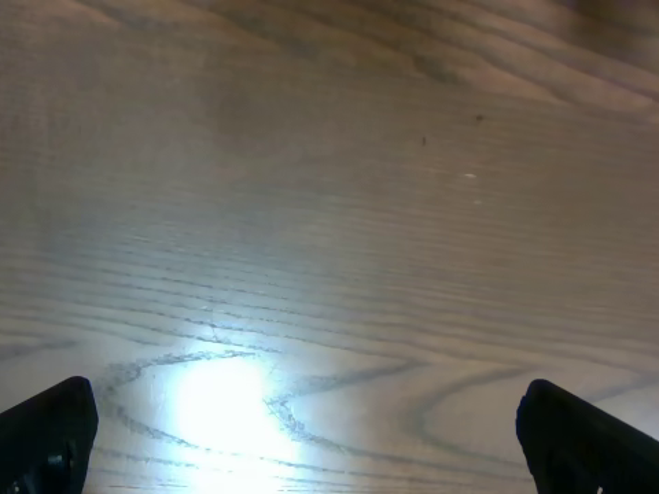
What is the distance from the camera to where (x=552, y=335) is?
0.320 m

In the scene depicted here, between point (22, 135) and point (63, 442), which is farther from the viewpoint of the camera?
point (22, 135)

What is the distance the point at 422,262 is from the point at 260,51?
0.528 feet

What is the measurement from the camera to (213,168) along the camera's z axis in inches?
10.01

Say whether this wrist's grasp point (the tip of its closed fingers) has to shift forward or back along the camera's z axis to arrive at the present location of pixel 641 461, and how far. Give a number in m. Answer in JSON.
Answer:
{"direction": "back", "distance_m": 0.030}

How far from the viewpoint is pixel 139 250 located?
0.836 feet

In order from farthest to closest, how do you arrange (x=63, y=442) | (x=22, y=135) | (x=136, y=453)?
(x=136, y=453) > (x=22, y=135) > (x=63, y=442)

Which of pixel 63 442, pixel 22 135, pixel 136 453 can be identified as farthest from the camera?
pixel 136 453

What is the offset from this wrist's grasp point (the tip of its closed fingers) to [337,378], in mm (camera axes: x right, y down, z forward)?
(11, 53, 200)

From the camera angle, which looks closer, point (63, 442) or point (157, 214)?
point (63, 442)

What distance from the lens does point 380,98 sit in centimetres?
26.6

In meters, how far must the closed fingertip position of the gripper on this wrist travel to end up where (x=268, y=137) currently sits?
0.191

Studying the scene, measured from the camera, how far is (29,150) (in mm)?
233

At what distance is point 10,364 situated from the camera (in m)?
0.252

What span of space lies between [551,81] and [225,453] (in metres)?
0.316

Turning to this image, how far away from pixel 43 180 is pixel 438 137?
0.231 m

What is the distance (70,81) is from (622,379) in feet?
1.365

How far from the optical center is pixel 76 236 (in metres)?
0.246

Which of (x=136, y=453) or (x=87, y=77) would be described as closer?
(x=87, y=77)

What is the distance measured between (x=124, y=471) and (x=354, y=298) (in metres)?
0.187

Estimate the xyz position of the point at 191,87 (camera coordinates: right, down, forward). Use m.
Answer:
(-0.077, -0.089, 0.244)

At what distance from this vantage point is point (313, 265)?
0.277 metres

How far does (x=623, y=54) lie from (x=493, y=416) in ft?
0.836

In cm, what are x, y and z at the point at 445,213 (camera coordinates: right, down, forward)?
(7.3, -2.1, 28.8)

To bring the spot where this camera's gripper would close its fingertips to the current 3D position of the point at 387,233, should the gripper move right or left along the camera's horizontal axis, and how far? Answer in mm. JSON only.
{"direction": "right", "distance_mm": 43}

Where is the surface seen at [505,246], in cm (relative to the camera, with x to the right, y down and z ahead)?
(11.6, 0.0, 30.0)

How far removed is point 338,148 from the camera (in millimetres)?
266
